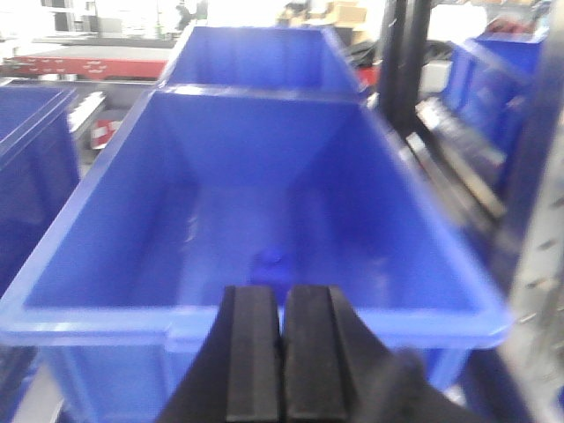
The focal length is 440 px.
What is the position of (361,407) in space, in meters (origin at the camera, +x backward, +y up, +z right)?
(-0.071, -0.034, 0.013)

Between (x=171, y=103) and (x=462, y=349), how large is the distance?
21.07 inches

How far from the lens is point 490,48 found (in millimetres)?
1119

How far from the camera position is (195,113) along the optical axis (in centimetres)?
69.0

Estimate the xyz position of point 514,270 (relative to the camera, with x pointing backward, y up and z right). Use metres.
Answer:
(-0.487, -0.082, 0.255)

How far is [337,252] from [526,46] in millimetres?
869

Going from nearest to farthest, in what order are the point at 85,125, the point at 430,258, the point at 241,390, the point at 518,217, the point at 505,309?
the point at 241,390 < the point at 505,309 < the point at 430,258 < the point at 518,217 < the point at 85,125

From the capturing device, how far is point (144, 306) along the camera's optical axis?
1.695 ft

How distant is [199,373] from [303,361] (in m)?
0.02

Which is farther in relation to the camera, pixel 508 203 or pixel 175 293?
pixel 175 293

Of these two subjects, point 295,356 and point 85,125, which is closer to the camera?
point 295,356

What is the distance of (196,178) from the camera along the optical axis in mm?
740

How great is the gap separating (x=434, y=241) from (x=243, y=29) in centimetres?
83.7

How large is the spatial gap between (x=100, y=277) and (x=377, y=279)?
1.071ft

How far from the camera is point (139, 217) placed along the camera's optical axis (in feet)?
1.89

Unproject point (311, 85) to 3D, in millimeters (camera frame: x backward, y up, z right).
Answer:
(-1128, 287, 73)

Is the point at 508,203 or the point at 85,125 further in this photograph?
the point at 85,125

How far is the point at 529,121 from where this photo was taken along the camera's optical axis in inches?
17.59

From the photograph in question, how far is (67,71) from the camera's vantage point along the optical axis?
63.89 inches

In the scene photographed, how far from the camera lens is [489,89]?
0.96m

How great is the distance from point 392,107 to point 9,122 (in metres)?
0.77

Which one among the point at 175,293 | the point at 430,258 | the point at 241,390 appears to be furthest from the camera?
the point at 175,293

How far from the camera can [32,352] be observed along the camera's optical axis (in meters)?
0.48
